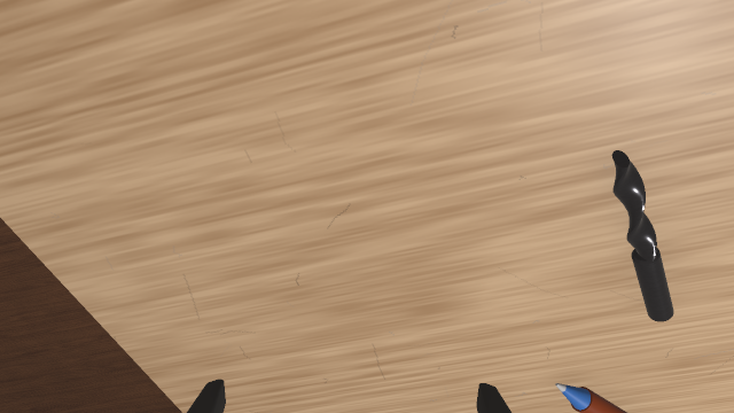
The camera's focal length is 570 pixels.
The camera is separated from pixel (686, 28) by 139 millimeters.
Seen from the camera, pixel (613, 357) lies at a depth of 226 millimeters.
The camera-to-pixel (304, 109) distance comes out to 155 millimeters.
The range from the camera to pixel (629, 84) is 149 millimeters.
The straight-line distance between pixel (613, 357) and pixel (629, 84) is 124 millimeters.
